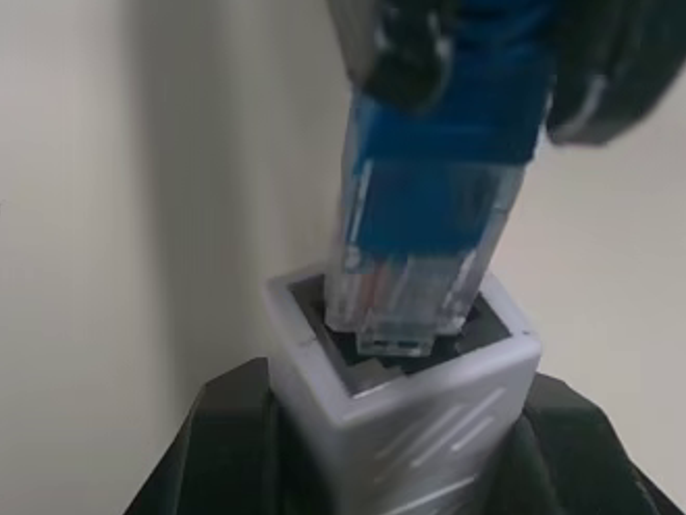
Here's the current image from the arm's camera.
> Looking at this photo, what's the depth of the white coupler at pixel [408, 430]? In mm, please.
70
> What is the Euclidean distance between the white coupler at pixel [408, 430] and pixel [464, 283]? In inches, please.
0.6
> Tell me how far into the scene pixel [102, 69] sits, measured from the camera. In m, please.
0.127
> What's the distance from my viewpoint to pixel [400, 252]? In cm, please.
6.1
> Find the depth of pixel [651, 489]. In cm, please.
7.0
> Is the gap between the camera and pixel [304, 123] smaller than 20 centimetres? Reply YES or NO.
YES
